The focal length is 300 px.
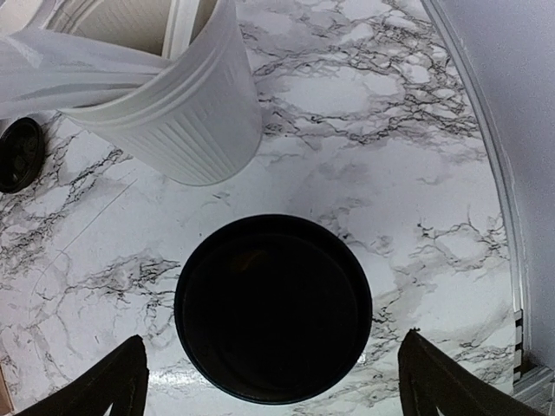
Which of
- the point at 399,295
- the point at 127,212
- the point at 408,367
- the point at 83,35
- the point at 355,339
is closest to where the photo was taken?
the point at 408,367

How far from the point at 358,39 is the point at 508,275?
0.891 ft

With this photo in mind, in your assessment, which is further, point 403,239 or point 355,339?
point 403,239

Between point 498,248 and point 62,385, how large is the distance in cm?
46.7

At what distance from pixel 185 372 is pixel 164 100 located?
0.22 meters

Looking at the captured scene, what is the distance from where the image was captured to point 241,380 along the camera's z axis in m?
0.12

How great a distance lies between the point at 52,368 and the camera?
0.770ft

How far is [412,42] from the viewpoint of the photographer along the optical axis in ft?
0.83

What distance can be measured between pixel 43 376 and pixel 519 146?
558 millimetres

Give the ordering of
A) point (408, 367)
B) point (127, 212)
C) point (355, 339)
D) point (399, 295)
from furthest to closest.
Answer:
1. point (127, 212)
2. point (399, 295)
3. point (355, 339)
4. point (408, 367)

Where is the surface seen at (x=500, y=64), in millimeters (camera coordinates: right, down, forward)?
(235, -144, 218)

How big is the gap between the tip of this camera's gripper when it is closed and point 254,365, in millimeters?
36

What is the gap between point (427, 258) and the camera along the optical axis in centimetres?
22.5

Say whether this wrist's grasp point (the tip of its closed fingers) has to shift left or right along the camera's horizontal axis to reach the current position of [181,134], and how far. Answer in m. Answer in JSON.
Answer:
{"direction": "left", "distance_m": 0.045}

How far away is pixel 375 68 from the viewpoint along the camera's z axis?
0.824 ft

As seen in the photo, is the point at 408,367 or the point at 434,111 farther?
the point at 434,111

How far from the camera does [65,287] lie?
245 millimetres

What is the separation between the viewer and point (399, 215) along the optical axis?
9.12 inches

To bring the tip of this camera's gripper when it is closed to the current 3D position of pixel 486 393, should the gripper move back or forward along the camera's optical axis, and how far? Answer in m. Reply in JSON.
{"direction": "back", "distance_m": 0.043}

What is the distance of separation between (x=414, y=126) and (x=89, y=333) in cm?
36.3

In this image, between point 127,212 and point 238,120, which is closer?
point 238,120

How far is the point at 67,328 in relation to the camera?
23.9cm

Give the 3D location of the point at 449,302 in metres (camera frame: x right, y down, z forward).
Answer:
(0.155, 0.084, 0.218)

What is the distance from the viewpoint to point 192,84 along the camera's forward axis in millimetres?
112

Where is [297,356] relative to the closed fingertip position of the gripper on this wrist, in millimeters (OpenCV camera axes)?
(11, 14, 26)

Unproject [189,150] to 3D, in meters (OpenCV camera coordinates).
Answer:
(-0.045, -0.031, 0.162)

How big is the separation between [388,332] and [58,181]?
34.9 centimetres
